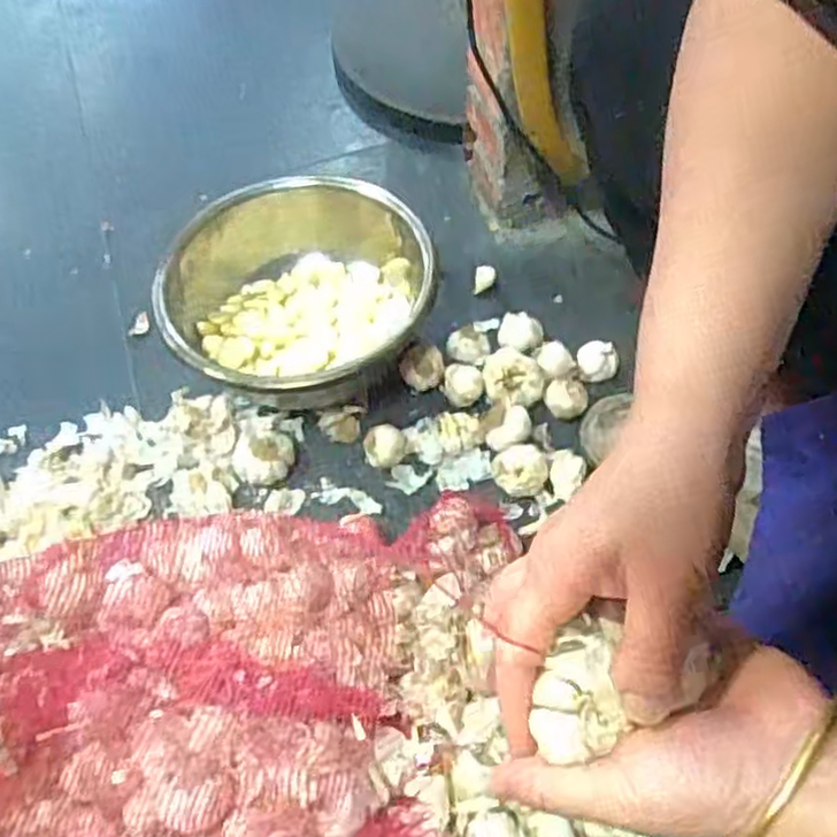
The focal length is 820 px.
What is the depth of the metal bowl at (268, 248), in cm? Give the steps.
Edge pixels: (151, 288), (437, 288)
Real size ≈ 28.9 cm
Size in the image = 437 - 151 = 286 px
Depth = focal length * real size / size in the image = 820 * 28.9 / 286 = 82.9 cm
